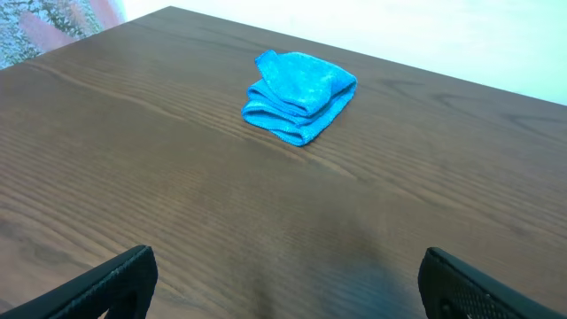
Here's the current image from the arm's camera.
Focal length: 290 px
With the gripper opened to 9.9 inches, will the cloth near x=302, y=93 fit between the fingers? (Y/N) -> Y
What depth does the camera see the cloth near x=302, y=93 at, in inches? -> Its depth is about 14.7 inches.
